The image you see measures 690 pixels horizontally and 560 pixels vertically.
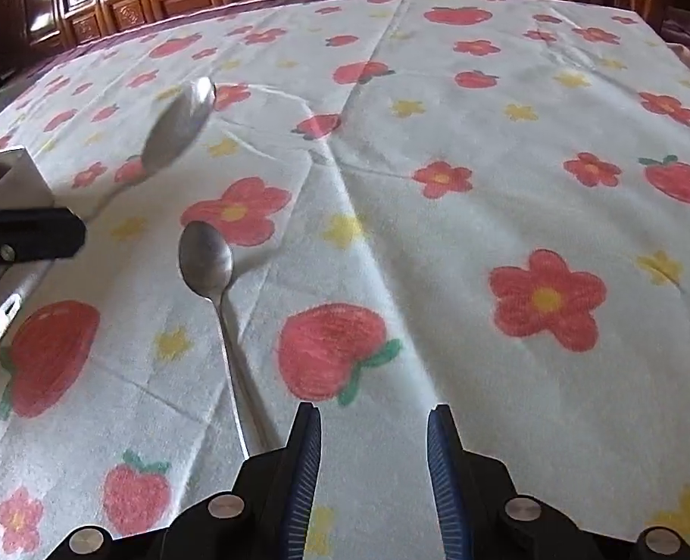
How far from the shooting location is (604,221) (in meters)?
0.219

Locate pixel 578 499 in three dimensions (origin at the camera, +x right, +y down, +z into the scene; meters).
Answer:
(0.080, 0.076, 0.135)

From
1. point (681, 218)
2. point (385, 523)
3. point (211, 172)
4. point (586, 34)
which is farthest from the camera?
point (586, 34)

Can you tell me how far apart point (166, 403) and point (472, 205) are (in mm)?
182

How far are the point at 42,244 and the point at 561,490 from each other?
0.696 ft

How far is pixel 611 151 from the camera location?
0.259 metres

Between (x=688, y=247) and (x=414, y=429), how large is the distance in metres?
0.176

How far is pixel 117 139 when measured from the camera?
0.386 meters

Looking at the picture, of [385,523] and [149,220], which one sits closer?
[385,523]

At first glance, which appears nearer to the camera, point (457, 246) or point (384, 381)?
point (384, 381)

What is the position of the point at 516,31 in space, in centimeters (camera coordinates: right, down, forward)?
(17.5, -26.6, 41.9)

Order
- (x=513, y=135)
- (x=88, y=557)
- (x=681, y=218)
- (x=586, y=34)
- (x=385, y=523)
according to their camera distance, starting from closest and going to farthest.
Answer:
(x=88, y=557), (x=385, y=523), (x=681, y=218), (x=513, y=135), (x=586, y=34)

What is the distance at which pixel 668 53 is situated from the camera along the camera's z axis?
1.217 feet

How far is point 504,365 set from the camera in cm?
17.6

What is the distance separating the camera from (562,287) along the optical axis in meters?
0.196

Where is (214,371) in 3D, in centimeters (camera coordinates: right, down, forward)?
(-5.8, 4.0, 19.7)

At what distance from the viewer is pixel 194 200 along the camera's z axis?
288mm

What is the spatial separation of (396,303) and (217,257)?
99mm

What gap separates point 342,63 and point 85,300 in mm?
302

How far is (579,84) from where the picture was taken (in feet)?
1.066

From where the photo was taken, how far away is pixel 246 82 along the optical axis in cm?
40.9

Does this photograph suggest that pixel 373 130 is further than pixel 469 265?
Yes

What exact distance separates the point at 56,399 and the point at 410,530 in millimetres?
183
